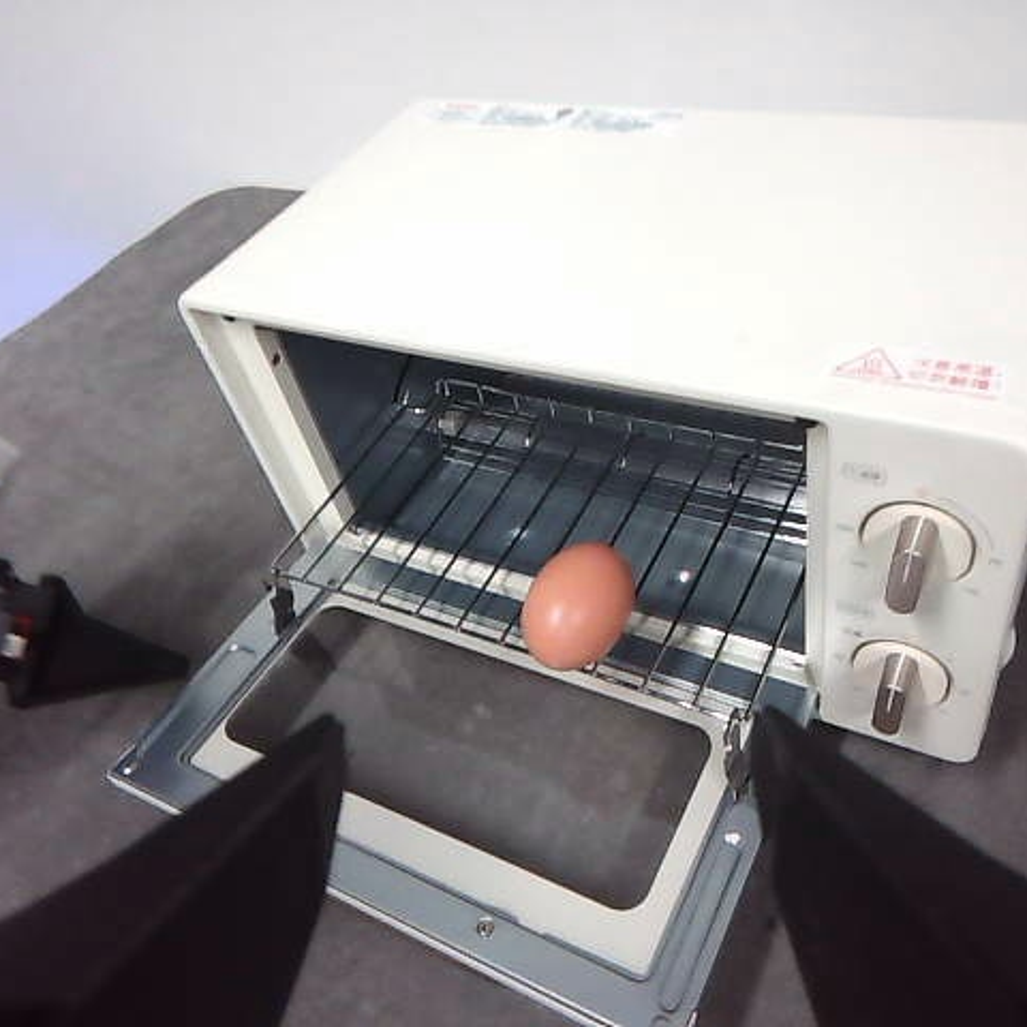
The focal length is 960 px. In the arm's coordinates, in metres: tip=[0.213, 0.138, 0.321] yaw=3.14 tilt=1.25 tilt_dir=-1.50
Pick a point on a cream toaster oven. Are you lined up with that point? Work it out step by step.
Cream toaster oven: pixel (743, 236)
Where the gripper would land if lowered vertically: below the image
Offset right in the image ≈ 0.065 m
Offset up in the image ≈ 0.293 m
Image right, in the arm's axes = (cos(yaw), sin(yaw)) = (cos(3.14), sin(3.14)) = (-1.000, 0.002)
Image up, in the arm's axes = (-sin(yaw), cos(yaw)) = (-0.002, -1.000)
Move = offset right * image right + offset up * image up = 0.065 * (-1.000, 0.002) + 0.293 * (-0.002, -1.000) = (-0.066, -0.293) m
Goal = tip + move = (0.213, 0.138) + (-0.066, -0.293) = (0.147, -0.155) m
Length of the move = sqrt((-0.066)^2 + (-0.293)^2) = 0.300 m
Lined up (within 0.02 m)? 0.300 >= 0.02, so no
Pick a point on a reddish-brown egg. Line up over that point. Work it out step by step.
Reddish-brown egg: pixel (580, 602)
Where the gripper would land if lowered vertically: below the image
Offset right in the image ≈ -0.025 m
Offset up in the image ≈ 0.211 m
Image right, in the arm's axes = (cos(yaw), sin(yaw)) = (cos(3.14), sin(3.14)) = (-1.000, 0.002)
Image up, in the arm's axes = (-sin(yaw), cos(yaw)) = (-0.002, -1.000)
Move = offset right * image right + offset up * image up = -0.025 * (-1.000, 0.002) + 0.211 * (-0.002, -1.000) = (0.025, -0.211) m
Goal = tip + move = (0.213, 0.138) + (0.025, -0.211) = (0.238, -0.073) m
Length of the move = sqrt(0.025^2 + (-0.211)^2) = 0.212 m
Lined up to begin with (within 0.02 m)? 0.212 >= 0.02, so no
